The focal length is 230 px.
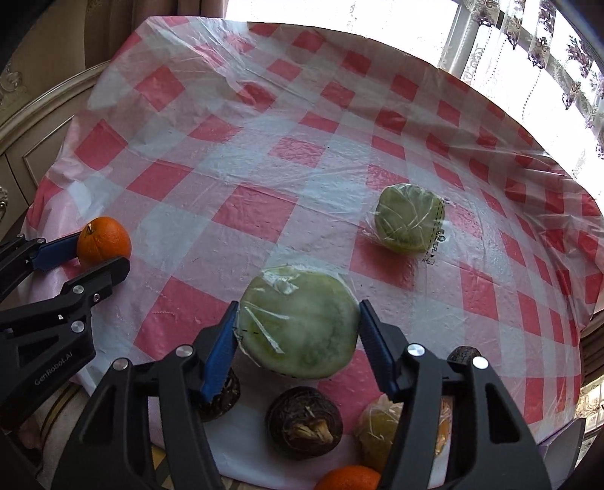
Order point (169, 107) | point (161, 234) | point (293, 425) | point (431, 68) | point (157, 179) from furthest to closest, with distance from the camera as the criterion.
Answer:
point (431, 68) → point (169, 107) → point (157, 179) → point (161, 234) → point (293, 425)

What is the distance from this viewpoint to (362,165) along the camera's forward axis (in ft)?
0.865

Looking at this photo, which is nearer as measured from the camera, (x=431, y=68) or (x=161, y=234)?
(x=161, y=234)

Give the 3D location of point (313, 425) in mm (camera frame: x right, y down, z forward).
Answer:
(6, 82, 85)

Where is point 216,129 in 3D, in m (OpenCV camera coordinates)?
(-0.112, -0.157, 0.264)

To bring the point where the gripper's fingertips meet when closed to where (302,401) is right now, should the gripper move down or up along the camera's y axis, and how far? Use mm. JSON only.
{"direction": "down", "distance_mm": 38}

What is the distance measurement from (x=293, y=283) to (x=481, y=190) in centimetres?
41.3

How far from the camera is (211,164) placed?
21.9cm

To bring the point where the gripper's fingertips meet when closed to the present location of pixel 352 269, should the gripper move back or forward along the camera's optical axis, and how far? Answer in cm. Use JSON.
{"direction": "forward", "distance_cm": 4.0}

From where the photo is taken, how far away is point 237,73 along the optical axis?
294 millimetres

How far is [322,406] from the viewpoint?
0.095 m

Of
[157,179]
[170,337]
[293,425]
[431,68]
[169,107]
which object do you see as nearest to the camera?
[293,425]

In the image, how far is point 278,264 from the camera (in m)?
0.162

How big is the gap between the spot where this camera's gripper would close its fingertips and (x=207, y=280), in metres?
0.067

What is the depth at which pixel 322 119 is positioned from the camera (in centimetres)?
33.8

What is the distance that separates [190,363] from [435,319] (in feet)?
0.554

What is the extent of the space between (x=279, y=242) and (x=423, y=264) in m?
0.126

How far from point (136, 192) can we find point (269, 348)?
0.642ft

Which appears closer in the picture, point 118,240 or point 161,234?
point 118,240

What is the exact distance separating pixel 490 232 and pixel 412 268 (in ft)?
0.612

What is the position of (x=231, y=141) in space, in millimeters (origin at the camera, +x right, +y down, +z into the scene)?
(-84, -130, 252)

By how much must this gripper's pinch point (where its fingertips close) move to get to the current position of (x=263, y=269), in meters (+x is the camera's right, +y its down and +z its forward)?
(-0.027, -0.022, 0.028)

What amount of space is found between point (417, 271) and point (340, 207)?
0.089 metres

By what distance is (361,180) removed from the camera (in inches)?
9.53

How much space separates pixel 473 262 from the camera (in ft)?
0.656

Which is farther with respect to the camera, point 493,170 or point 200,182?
point 493,170

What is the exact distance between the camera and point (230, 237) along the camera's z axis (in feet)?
0.552
